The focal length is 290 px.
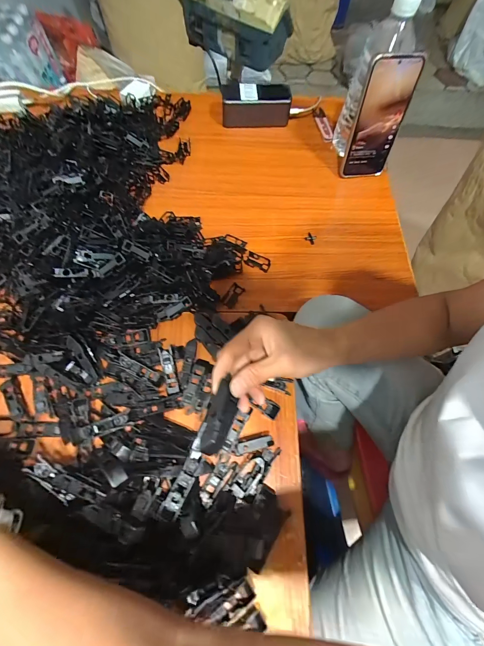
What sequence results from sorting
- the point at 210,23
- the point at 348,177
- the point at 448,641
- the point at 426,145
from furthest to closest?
1. the point at 426,145
2. the point at 210,23
3. the point at 348,177
4. the point at 448,641

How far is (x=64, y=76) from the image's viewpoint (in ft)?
4.136

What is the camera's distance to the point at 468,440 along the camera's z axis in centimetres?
20.7

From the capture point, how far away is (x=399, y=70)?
0.403 metres

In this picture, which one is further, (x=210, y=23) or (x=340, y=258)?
(x=210, y=23)

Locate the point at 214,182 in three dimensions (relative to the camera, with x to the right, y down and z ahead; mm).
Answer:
(-47, -245, 507)

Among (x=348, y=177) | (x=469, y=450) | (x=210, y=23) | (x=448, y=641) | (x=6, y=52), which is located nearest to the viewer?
(x=469, y=450)

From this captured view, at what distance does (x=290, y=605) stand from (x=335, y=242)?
46.9cm

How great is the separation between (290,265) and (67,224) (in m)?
0.320

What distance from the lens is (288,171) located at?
20.72 inches

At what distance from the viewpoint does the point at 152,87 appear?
0.581 metres

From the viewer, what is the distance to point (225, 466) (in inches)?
13.57

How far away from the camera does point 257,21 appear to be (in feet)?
2.016

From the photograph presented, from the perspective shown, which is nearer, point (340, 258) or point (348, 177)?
point (340, 258)

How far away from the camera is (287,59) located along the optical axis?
5.893 ft

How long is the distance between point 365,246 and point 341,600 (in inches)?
20.53

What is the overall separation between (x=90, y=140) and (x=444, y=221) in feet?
2.481

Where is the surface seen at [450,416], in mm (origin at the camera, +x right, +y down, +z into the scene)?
(164, 74, 229)

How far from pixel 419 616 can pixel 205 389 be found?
0.404m

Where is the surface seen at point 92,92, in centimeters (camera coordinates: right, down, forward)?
(-29.8, -46.0, 58.1)

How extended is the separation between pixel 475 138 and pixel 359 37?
986 millimetres

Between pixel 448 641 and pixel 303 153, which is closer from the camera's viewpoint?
pixel 448 641

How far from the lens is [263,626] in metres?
0.290
